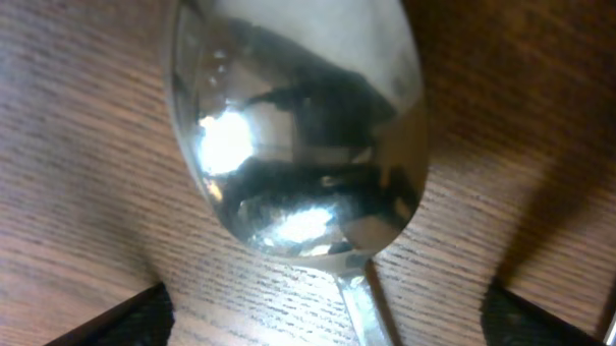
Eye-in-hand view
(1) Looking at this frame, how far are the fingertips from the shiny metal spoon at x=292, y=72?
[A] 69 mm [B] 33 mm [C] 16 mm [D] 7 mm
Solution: A
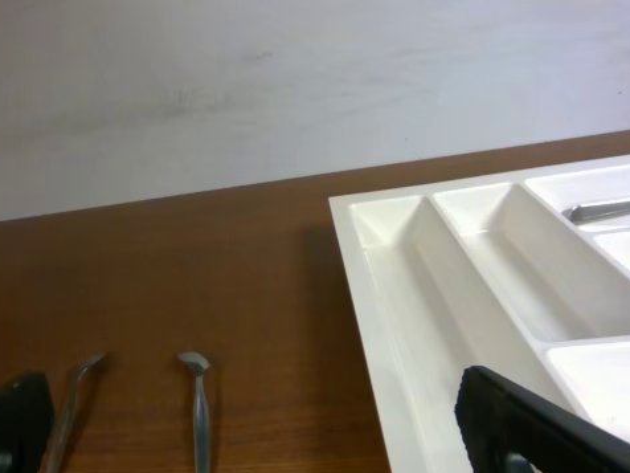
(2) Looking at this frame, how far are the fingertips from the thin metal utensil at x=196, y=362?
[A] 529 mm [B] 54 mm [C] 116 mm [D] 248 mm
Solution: D
